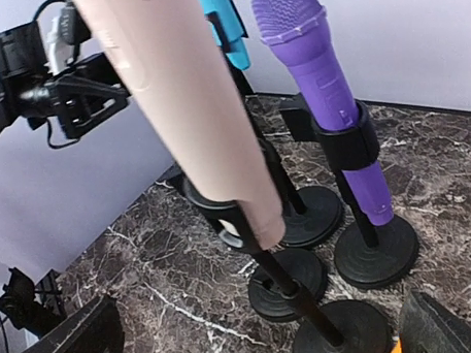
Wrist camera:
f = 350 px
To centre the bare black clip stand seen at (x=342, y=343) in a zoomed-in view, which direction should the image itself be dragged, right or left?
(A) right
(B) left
B
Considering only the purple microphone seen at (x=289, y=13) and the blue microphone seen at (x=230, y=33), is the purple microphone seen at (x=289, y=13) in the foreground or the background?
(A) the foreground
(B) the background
A
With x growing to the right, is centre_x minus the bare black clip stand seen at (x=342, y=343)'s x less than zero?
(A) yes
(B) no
A
